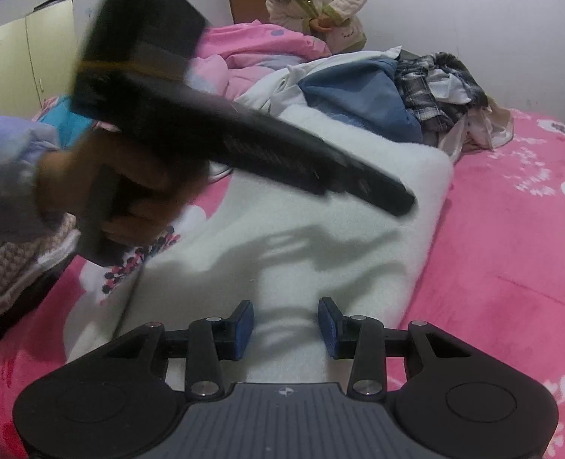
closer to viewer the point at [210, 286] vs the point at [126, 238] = point at [126, 238]
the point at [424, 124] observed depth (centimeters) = 35.3
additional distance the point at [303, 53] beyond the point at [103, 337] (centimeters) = 79.5
